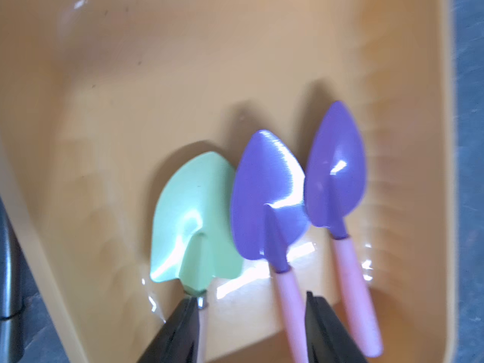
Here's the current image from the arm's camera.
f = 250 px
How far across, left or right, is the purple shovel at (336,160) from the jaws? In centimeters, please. right 7.7
